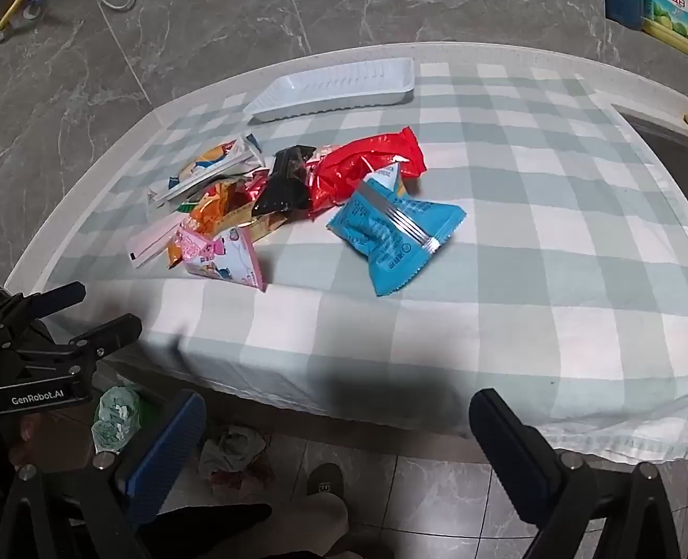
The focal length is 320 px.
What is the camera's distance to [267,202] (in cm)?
26.1

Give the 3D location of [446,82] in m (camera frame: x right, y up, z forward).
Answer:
(0.166, 0.319, 0.434)

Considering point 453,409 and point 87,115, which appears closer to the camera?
point 453,409

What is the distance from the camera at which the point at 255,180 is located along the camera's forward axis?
323 mm

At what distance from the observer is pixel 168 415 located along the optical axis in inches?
3.24

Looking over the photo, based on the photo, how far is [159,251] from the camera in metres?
0.310

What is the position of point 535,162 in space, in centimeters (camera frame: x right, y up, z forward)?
(19.6, 12.2, 27.4)

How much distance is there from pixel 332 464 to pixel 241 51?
1098 mm

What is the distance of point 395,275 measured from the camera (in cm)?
20.8

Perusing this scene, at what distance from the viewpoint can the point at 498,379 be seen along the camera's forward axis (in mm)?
162

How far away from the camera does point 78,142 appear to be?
469 millimetres

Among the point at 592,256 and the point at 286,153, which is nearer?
the point at 592,256

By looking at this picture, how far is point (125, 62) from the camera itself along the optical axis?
1.727ft

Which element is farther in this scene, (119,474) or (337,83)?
(337,83)

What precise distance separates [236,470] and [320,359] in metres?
0.915

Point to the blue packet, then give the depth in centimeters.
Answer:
(396,238), 20.1 centimeters

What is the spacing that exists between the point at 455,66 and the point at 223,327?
55.9cm

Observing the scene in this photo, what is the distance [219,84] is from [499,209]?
649mm
